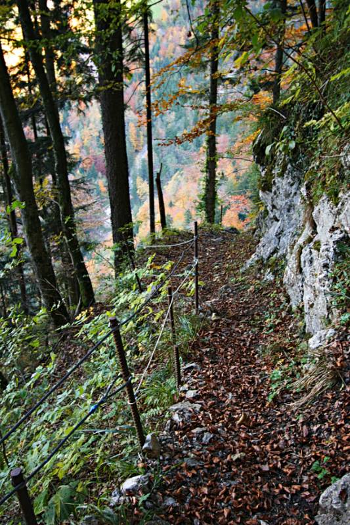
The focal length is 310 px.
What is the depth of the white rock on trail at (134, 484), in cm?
237.5
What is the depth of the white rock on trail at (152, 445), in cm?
265.0
